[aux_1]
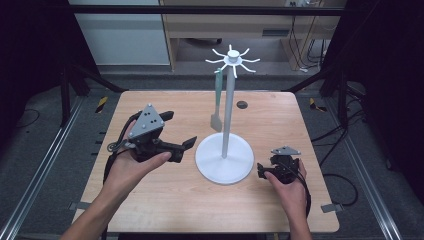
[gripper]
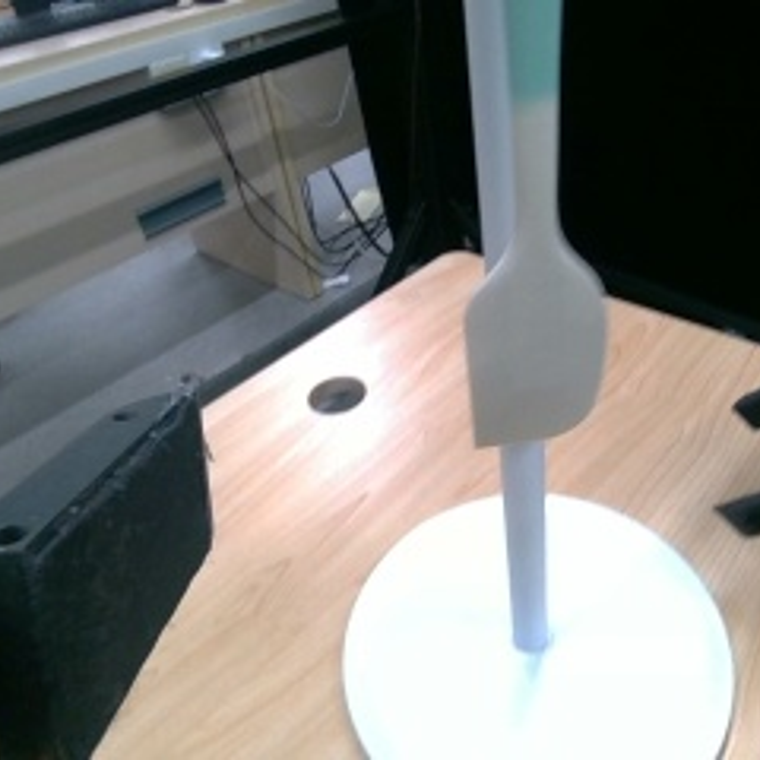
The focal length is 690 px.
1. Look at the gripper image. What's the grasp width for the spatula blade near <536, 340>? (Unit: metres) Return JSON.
{"value_m": 0.045}
